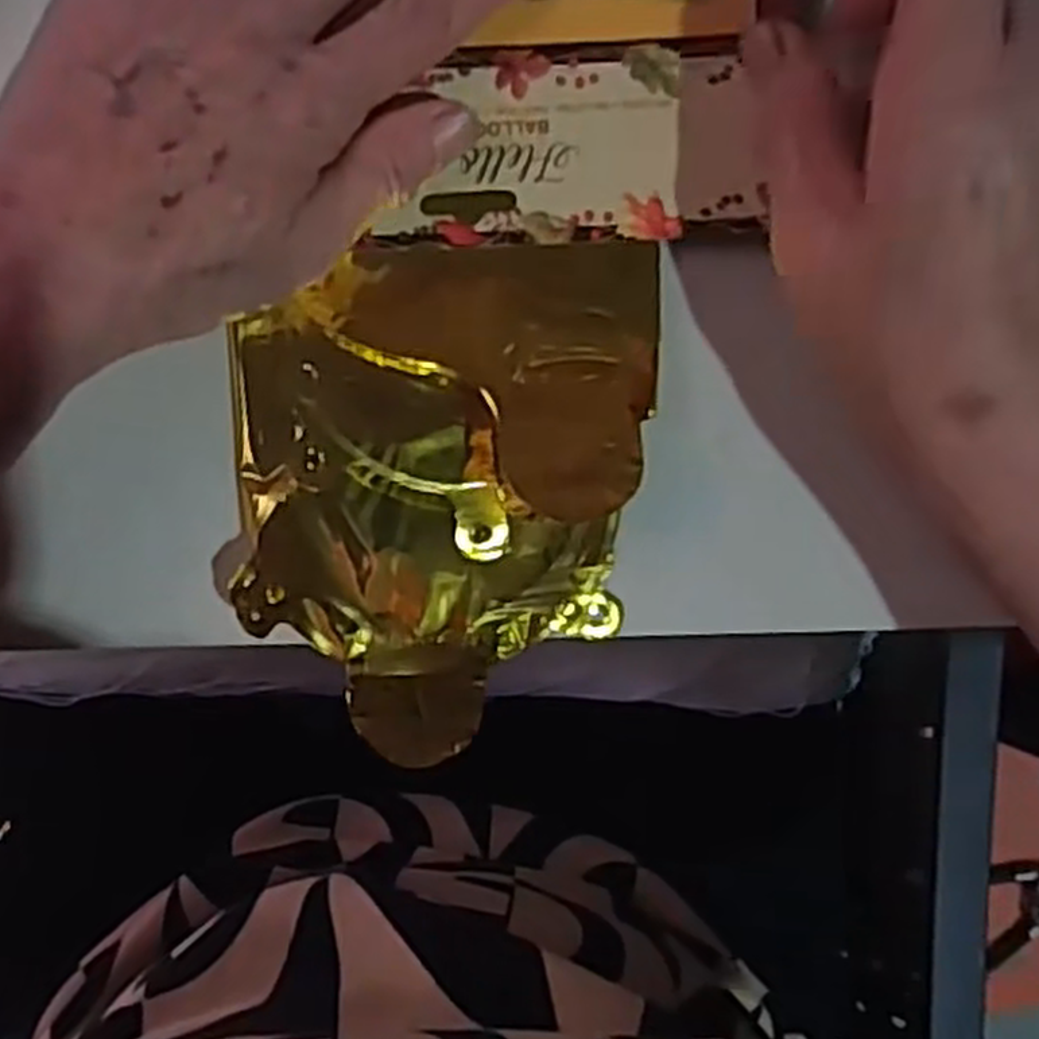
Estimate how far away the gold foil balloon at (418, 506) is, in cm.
31.6
